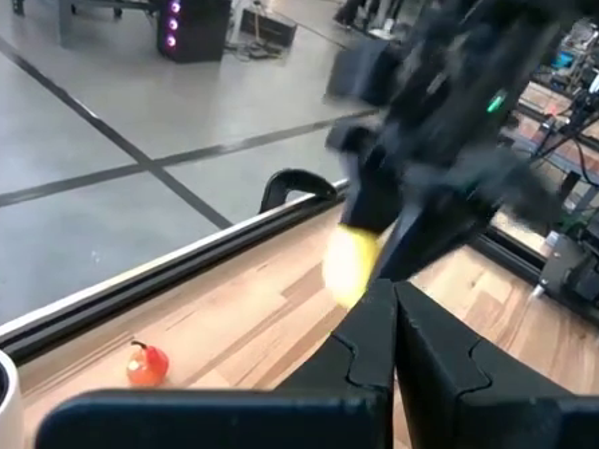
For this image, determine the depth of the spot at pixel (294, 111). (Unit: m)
approx. 3.21 m
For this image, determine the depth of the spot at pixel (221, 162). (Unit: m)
approx. 2.38 m
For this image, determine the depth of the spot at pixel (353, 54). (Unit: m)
approx. 0.24 m
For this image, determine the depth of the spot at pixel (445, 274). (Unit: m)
approx. 0.59 m
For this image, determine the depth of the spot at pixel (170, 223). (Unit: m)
approx. 1.87 m
